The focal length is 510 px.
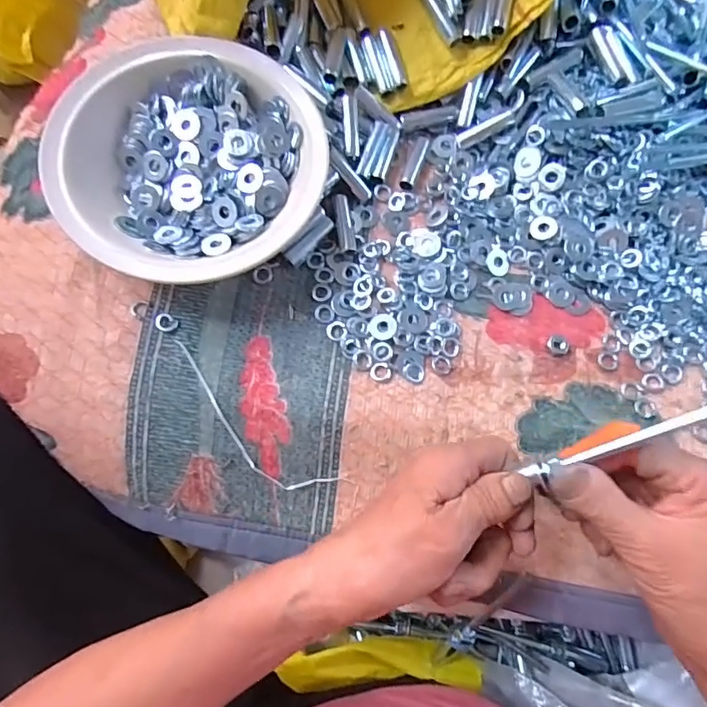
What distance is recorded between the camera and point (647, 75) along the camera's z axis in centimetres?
35.9

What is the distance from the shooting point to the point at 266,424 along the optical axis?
0.33m

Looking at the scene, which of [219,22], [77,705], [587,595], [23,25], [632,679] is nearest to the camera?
[77,705]

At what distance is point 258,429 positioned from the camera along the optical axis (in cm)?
33.1

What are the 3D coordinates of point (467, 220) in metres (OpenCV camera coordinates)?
(0.082, -0.096, 0.365)

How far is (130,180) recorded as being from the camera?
0.34m

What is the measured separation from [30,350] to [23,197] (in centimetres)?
12.7

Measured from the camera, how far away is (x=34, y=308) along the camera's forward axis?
335 mm

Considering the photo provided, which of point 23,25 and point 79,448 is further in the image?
point 23,25

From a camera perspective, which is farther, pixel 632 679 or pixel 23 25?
pixel 23 25

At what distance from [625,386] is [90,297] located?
1.189 feet

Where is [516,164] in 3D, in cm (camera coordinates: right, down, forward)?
(11.9, -13.8, 37.0)

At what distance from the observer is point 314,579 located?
0.23 metres

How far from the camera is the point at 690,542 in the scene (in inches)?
8.70

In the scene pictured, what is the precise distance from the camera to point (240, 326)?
342 millimetres

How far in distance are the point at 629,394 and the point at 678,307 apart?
7.0 centimetres

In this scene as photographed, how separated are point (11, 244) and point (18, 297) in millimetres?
46

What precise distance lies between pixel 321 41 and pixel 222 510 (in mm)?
344

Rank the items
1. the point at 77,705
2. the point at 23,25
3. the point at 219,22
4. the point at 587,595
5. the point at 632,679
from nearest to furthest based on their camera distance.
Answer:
1. the point at 77,705
2. the point at 587,595
3. the point at 219,22
4. the point at 632,679
5. the point at 23,25

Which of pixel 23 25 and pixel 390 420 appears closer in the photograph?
pixel 390 420

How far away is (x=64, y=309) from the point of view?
33.4 centimetres

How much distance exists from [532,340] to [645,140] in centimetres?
16.2

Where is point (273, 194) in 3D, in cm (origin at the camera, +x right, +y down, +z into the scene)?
(-5.3, -10.4, 33.5)
